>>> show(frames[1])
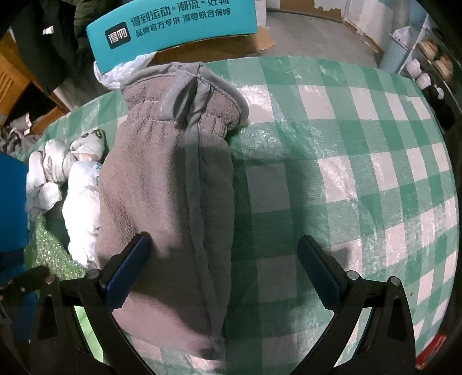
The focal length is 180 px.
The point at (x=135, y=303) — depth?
Approx. 91 millimetres.

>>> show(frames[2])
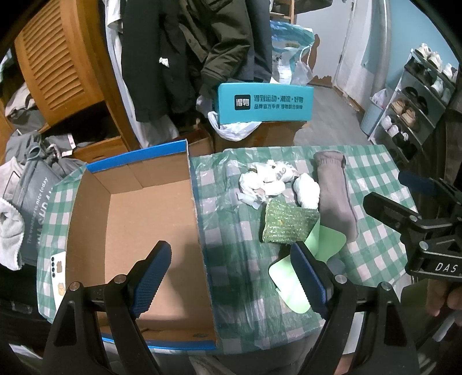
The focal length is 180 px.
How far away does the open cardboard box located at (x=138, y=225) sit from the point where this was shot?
Approx. 323 millimetres.

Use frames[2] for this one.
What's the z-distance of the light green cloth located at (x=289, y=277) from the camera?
Approx. 261 millimetres.

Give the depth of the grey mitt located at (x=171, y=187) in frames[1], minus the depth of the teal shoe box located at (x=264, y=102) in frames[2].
-415 millimetres.

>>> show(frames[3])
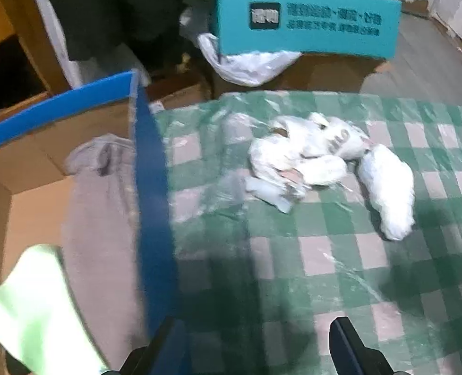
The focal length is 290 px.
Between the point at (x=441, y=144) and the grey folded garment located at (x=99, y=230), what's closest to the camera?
The grey folded garment located at (x=99, y=230).

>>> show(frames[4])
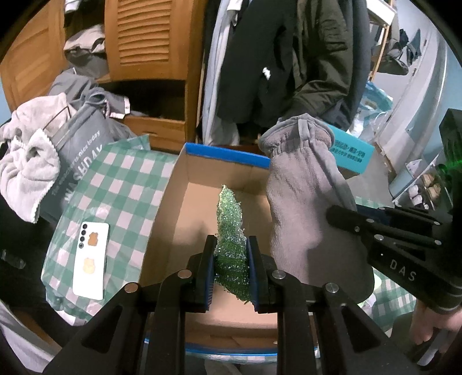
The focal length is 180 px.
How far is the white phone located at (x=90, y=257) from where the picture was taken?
Approx. 246 millimetres.

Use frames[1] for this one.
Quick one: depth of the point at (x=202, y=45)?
Approx. 280 millimetres.

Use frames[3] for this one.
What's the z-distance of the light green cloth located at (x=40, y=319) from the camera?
Approx. 180 millimetres.

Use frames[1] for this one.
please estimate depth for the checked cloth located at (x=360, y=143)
Approx. 121 millimetres.

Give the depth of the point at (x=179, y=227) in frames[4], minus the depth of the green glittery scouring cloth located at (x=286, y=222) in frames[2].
45 millimetres.

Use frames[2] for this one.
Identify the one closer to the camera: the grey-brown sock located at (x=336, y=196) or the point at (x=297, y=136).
The grey-brown sock located at (x=336, y=196).

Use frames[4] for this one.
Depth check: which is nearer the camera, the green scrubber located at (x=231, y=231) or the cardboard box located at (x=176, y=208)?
The green scrubber.

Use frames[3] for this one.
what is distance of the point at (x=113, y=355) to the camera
Approx. 172 millimetres.

